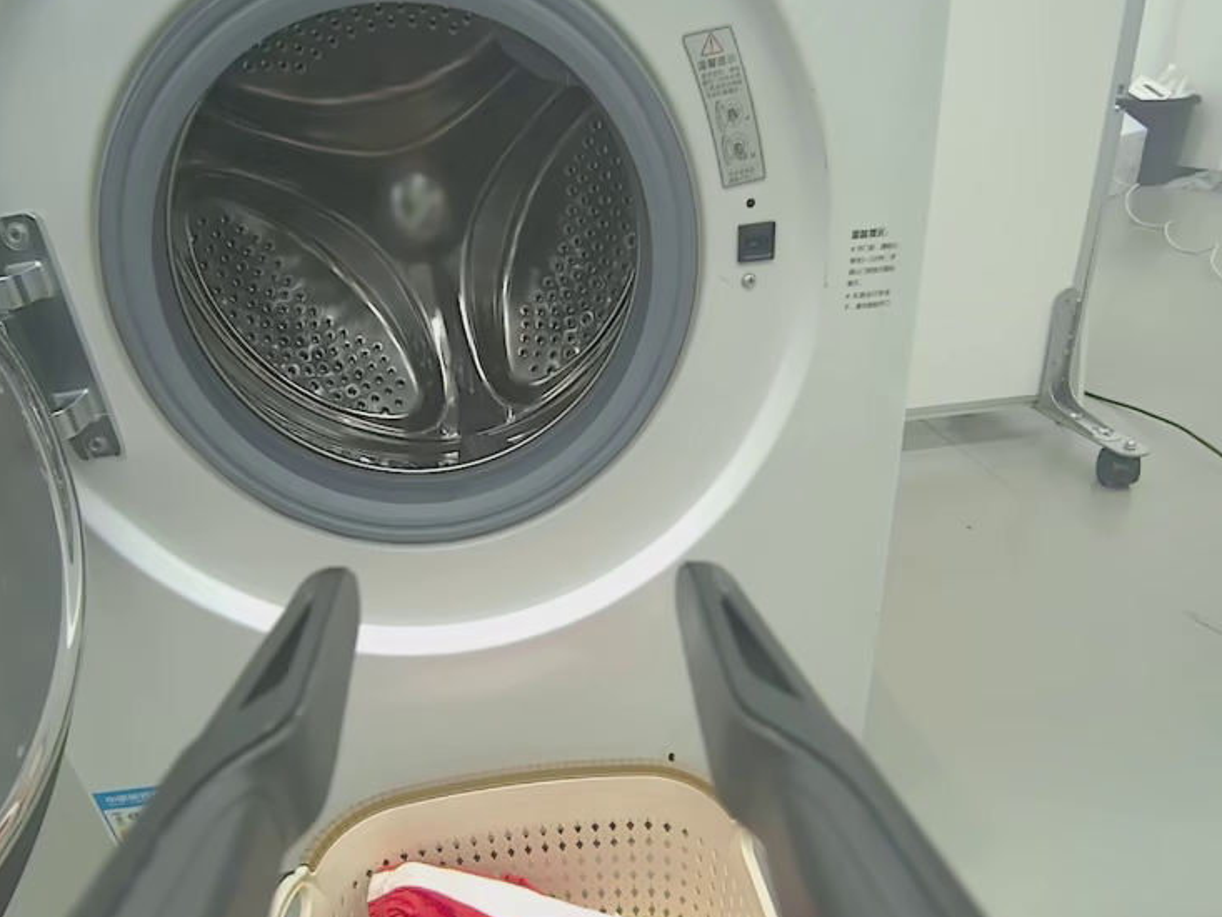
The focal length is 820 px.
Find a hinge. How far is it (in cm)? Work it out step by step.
Pixel: (52, 339)
Endpoints: (0, 219), (89, 459)
Apparent size = √((89 - 0)² + (459 - 219)²) = 256 px
Real size ≈ 13.4 cm
Depth = focal length · real size / apparent size = 820 · 13.4 / 256 = 42.9 cm
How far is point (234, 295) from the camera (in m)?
0.511
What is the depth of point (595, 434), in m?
0.483
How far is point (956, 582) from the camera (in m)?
0.892
